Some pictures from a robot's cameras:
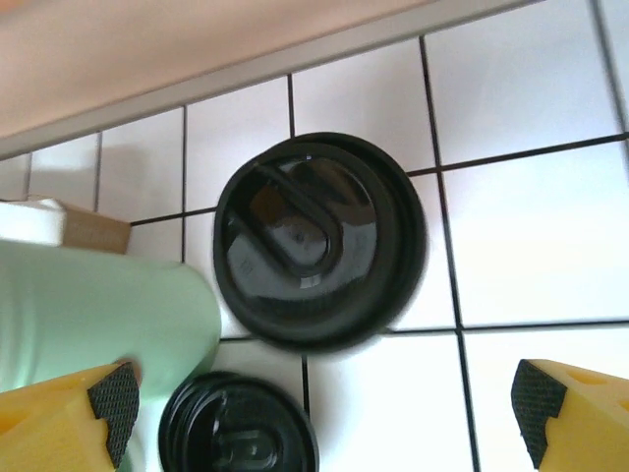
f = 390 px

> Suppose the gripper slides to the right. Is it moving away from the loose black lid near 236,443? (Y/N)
Y
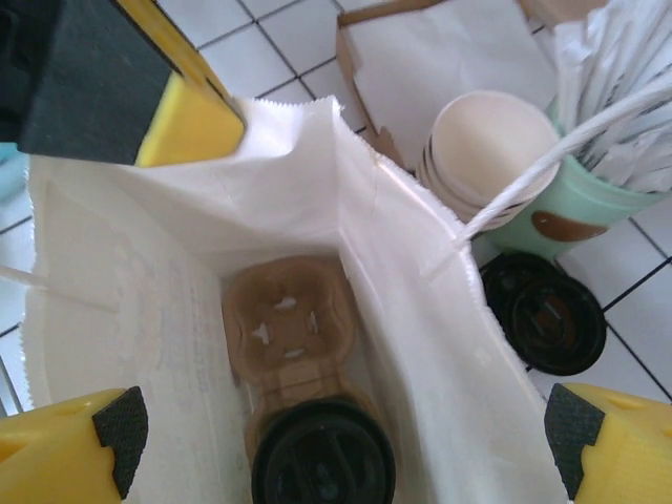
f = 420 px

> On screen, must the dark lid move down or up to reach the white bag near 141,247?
up
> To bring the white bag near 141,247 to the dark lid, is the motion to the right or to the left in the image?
right
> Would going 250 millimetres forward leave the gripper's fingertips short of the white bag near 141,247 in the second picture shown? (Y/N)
N
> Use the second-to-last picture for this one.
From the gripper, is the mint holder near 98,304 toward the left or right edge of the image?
left
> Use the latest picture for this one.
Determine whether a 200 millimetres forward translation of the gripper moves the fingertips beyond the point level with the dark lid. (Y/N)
Y
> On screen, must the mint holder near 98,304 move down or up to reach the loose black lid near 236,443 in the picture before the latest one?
down
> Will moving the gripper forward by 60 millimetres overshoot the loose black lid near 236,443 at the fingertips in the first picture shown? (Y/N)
N
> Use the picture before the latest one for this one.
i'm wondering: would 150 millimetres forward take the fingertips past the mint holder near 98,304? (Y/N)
Y
